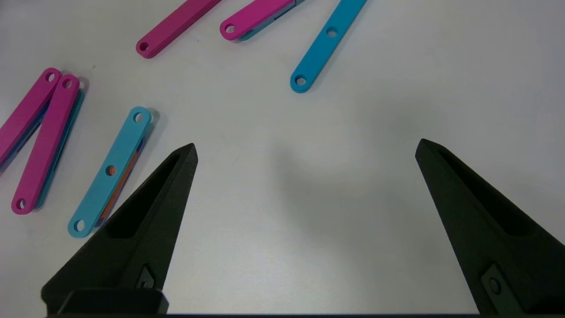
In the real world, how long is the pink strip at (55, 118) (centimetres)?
12.8
